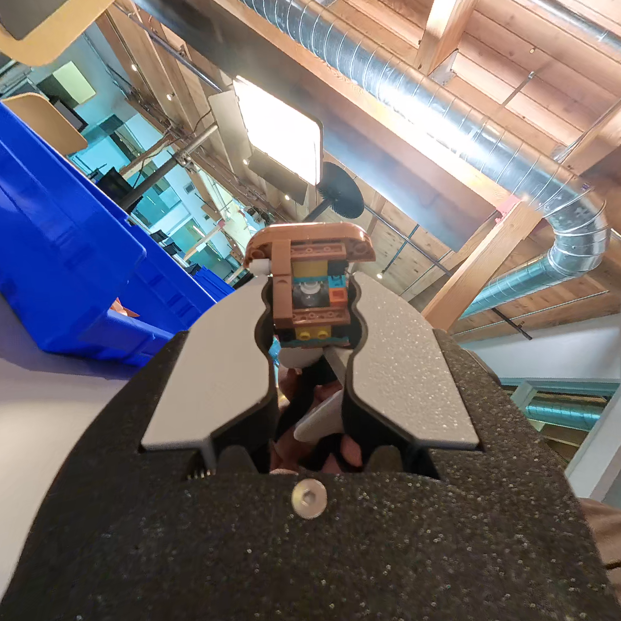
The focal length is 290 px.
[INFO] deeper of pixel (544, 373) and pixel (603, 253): pixel (544, 373)
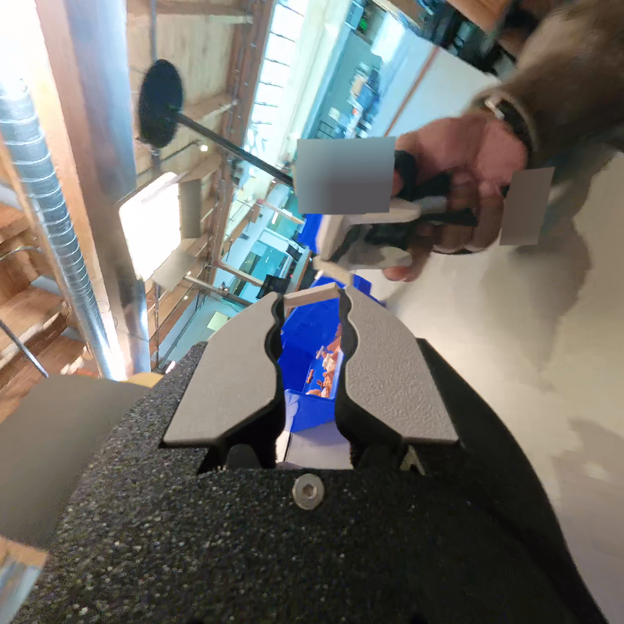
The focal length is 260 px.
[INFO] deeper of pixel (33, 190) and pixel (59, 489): pixel (33, 190)
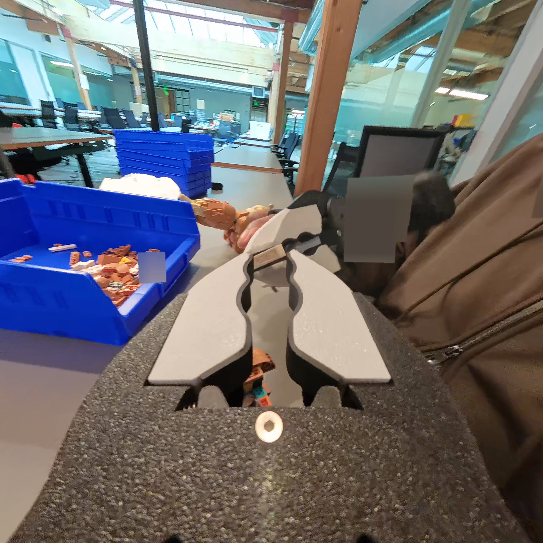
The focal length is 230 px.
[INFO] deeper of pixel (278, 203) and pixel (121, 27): pixel (121, 27)
